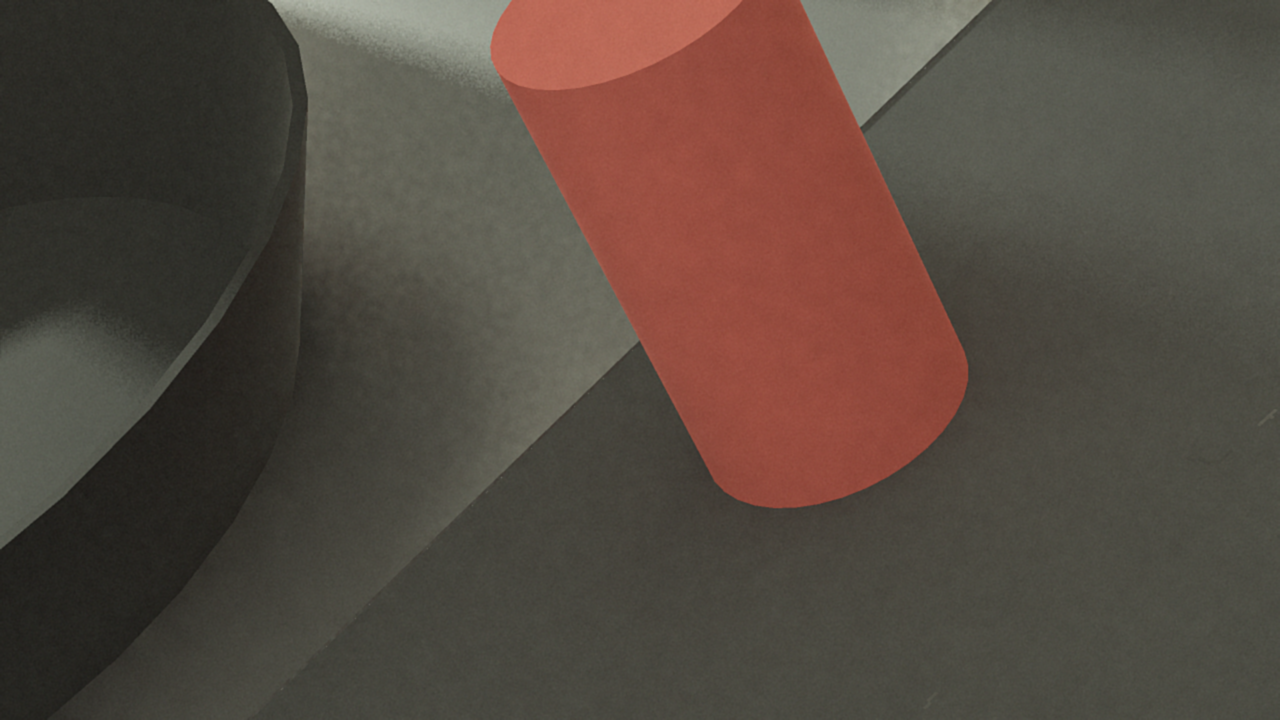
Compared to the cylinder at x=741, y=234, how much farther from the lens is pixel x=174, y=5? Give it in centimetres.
16.9

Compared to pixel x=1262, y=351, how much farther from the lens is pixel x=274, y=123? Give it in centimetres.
11.6

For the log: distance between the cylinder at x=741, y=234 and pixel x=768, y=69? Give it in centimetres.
2.5

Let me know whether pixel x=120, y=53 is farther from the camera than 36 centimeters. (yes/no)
Yes.

